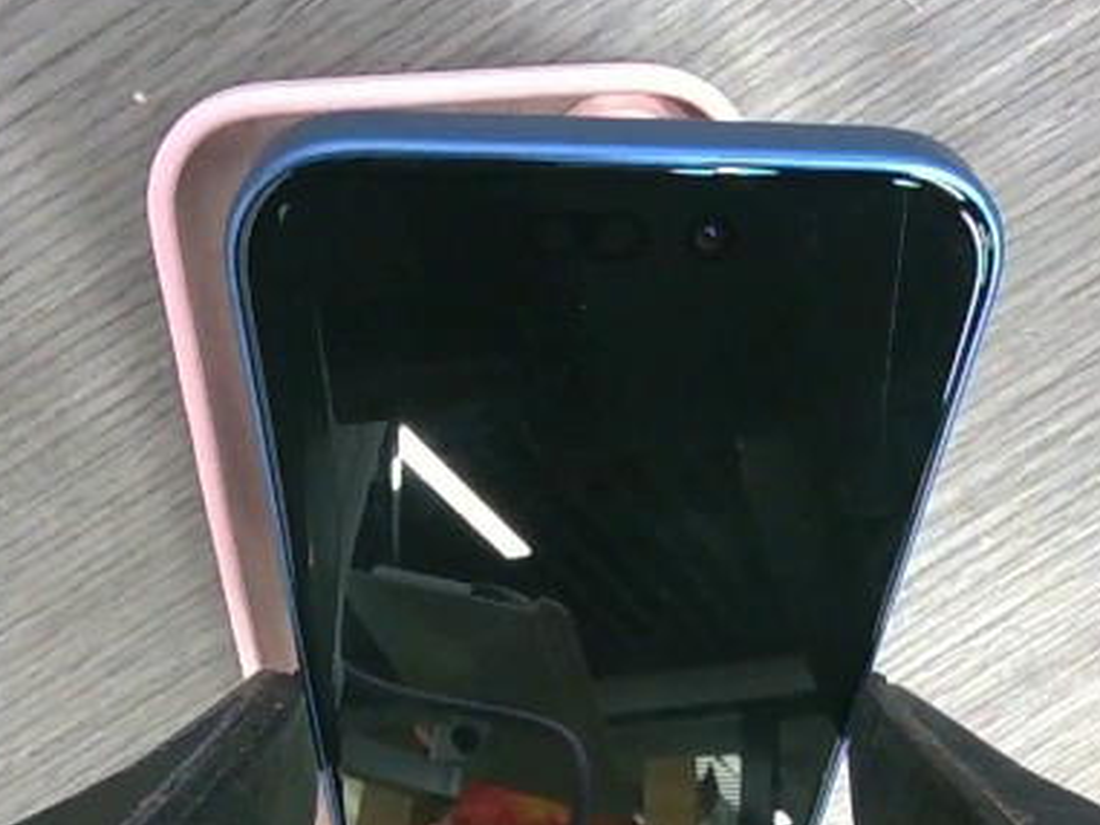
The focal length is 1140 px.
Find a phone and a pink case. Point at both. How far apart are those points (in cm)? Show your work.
Phone: at (604, 387), depth ≈ 11.3 cm
Pink case: at (200, 162), depth ≈ 13.8 cm
Gap in the image plane ≈ 5.9 cm
Depth gap = 13.8 − 11.3 = 2.5 cm
Straight-line distance = √(gap in the image plane² + depth gap²) = √(5.9² + 2.5²) = 6.4 cm
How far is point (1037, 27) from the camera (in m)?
0.157
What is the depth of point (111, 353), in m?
0.148
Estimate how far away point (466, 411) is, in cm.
11.3
